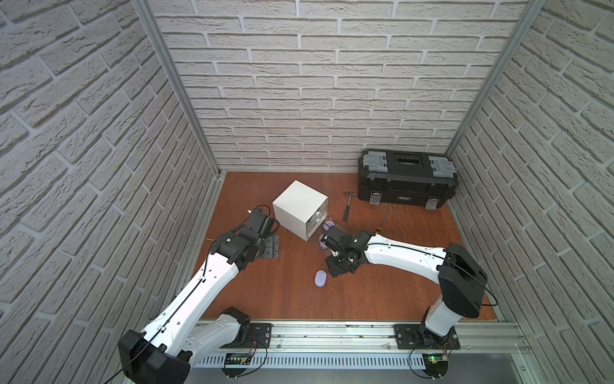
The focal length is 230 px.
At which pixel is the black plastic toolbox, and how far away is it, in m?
(386, 175), 0.980 m
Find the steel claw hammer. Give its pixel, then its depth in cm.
(350, 194), 112.0 cm
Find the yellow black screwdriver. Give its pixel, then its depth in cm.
(386, 211), 106.8 cm
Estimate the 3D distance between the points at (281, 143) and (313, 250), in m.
0.531
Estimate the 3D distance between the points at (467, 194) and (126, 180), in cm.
126.7
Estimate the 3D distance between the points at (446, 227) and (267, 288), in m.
0.800
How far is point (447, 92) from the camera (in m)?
0.931
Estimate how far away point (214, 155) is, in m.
1.178
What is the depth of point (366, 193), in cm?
103.2
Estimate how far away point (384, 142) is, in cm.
112.1
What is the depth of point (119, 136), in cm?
63.6
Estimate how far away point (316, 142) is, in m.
1.123
